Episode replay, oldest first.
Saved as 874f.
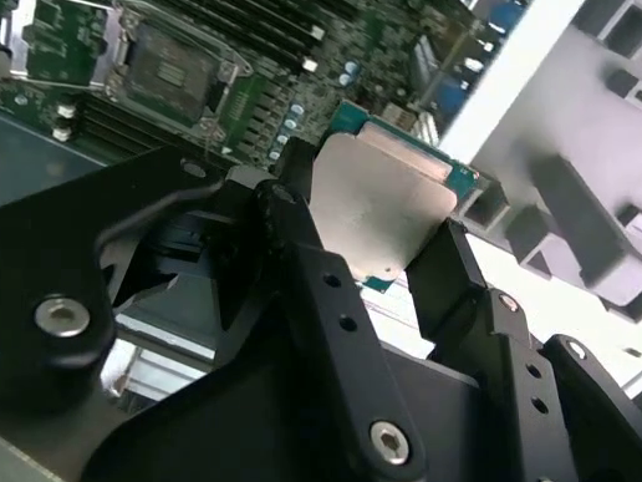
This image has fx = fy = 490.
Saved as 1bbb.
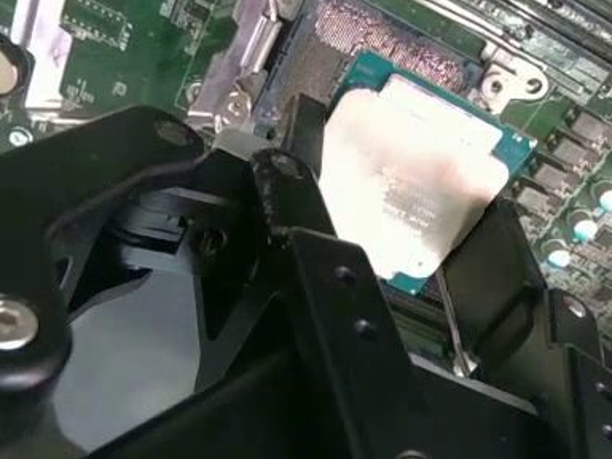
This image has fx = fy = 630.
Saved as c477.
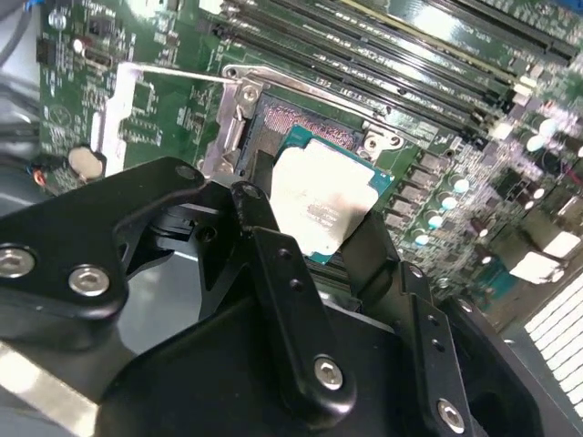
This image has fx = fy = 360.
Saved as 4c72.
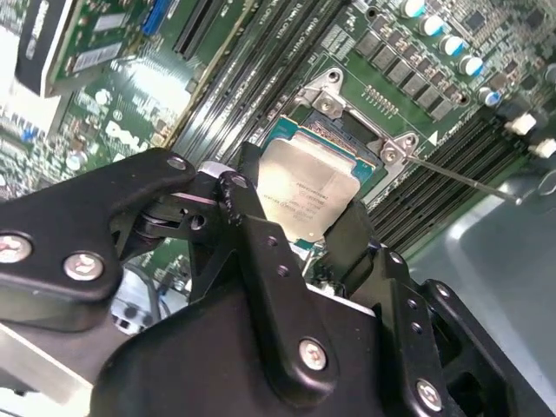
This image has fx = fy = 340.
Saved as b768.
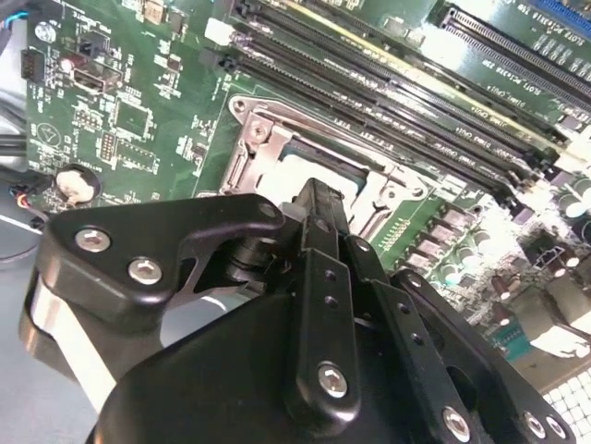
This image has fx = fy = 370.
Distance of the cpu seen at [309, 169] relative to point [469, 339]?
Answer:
10.2 cm
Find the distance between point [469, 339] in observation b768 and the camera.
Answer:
10.0 cm
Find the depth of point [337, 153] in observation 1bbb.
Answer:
13.9 cm
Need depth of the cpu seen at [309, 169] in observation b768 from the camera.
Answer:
17.5 cm
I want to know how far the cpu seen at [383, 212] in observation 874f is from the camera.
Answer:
14.4 cm
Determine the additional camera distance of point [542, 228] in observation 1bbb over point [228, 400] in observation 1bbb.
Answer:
15.6 cm
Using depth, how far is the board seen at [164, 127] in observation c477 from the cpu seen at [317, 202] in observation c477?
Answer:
11.0 cm
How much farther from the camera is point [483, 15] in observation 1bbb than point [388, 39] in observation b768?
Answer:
4.4 cm
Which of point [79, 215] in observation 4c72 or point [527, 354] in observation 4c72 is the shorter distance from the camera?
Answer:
point [79, 215] in observation 4c72
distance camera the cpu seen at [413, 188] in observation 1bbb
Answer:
14.3 cm
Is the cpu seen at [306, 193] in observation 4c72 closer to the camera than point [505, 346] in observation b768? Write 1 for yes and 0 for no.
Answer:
1
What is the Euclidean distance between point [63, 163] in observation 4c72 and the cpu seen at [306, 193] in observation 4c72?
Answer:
16.0 cm
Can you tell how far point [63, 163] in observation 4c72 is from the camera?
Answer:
21.0 cm
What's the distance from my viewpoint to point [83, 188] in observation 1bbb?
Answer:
8.5 cm
